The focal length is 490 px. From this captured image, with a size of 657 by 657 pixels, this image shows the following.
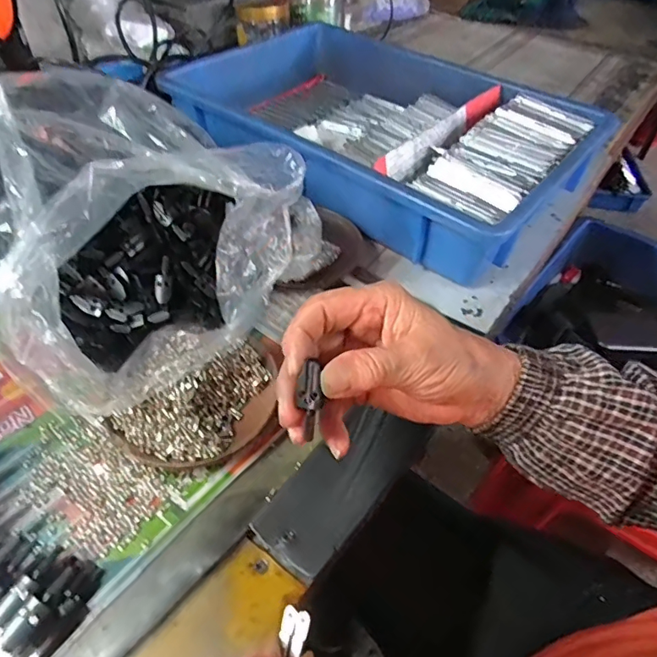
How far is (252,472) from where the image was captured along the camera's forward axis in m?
0.313

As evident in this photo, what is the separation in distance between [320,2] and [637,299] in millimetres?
604

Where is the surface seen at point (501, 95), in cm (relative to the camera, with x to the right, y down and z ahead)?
(20.5, -27.6, 57.9)

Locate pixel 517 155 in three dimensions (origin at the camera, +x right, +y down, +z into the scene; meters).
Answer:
(0.187, -0.171, 0.485)

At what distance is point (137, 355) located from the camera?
32.6cm

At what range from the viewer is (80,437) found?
1.074 feet

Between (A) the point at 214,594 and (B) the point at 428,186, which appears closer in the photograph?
(A) the point at 214,594

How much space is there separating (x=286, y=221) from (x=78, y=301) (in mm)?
162

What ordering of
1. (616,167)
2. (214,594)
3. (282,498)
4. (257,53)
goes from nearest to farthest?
(214,594) → (282,498) → (257,53) → (616,167)

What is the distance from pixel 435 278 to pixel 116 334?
0.897 feet

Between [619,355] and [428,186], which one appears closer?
[428,186]

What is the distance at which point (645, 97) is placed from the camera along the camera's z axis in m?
0.819

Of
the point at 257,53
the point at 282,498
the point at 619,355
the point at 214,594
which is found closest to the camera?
the point at 214,594

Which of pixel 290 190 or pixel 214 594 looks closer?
pixel 214 594

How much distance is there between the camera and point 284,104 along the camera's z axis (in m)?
0.690

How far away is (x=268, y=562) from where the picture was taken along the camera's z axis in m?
0.279

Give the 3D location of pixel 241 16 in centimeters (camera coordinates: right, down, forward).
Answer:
(-11.9, -42.7, 67.0)

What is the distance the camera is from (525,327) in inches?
21.07

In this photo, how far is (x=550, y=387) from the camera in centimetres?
27.7

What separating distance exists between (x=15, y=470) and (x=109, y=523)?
0.078 meters

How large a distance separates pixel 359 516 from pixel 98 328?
221 millimetres

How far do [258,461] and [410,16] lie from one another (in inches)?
39.29

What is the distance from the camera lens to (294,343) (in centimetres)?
24.1
